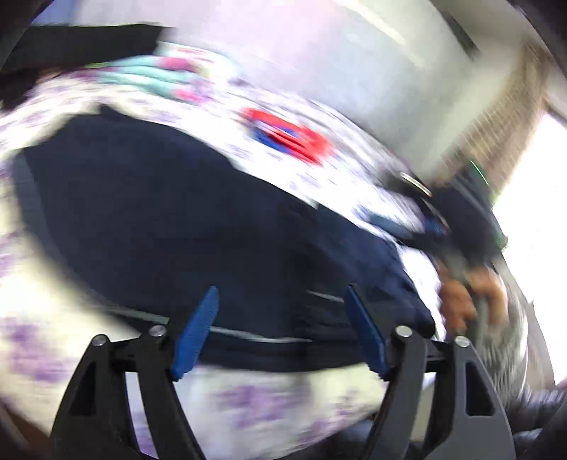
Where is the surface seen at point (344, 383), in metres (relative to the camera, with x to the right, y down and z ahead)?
(0.059, 0.139, 0.159)

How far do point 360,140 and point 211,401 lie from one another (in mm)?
1034

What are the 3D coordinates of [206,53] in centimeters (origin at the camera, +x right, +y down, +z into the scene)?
(-25.6, -61.2, 52.9)

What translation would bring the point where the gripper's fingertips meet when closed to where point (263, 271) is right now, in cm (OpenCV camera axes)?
(-1.5, -0.1, 5.7)

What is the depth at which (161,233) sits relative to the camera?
0.14m

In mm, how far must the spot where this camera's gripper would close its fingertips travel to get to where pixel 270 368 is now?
67

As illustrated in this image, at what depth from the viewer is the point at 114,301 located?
10.1cm

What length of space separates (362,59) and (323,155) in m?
0.60

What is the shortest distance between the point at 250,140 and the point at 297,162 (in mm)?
130

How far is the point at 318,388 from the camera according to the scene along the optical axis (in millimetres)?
147

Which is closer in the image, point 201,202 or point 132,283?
point 132,283

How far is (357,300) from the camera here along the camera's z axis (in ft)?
0.32

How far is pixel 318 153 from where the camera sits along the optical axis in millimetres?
573

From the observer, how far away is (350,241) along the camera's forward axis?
0.922 ft

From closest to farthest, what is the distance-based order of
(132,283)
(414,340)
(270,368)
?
(414,340)
(132,283)
(270,368)

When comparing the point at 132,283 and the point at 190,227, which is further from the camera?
the point at 190,227

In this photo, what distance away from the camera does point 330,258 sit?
0.792ft

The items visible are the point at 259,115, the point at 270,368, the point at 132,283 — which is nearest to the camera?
the point at 132,283

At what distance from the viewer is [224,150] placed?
35.8 centimetres

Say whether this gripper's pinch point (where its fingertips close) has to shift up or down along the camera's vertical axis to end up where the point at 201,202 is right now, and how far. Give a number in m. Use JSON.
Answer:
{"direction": "up", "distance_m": 0.059}

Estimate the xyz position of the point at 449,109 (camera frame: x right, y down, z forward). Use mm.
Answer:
(1020, -741, 862)

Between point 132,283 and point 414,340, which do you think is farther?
point 132,283

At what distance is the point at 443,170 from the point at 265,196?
0.99 metres

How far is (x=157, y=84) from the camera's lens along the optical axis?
0.37 metres

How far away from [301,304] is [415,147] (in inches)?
50.17

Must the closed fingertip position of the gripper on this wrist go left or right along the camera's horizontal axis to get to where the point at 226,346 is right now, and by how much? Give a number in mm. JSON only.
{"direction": "left", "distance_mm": 36}

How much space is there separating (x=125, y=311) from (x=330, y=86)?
1.00 metres
